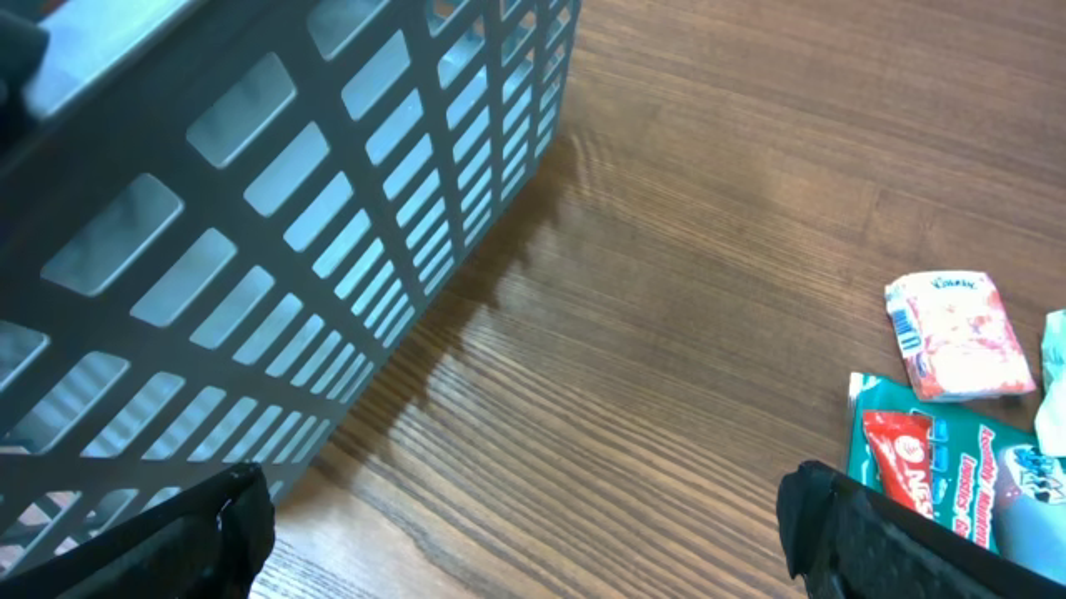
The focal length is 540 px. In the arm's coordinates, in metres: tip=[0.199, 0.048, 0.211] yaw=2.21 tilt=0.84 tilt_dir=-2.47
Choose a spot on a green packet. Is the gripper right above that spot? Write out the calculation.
Green packet: pixel (996, 483)
Spot straight below the gripper: (545, 508)
Error right in the picture ≈ 0.245 m
Error up in the picture ≈ 0.013 m
Picture right, in the arm's axes = (cos(yaw), sin(yaw)) = (cos(2.21), sin(2.21)) = (-0.597, 0.803)
Picture up, in the arm's axes = (-sin(yaw), cos(yaw)) = (-0.803, -0.597)
Move = error right × picture right + error up × picture up = 0.245 × (-0.597, 0.803) + 0.013 × (-0.803, -0.597) = (-0.157, 0.189) m
Goal = tip + move = (0.199, 0.048) + (-0.157, 0.189) = (0.042, 0.237) m
Distance to move = √((-0.157)² + 0.189²) = 0.246 m
Lined up (within 0.02 m)? 0.246 ≥ 0.02, so no
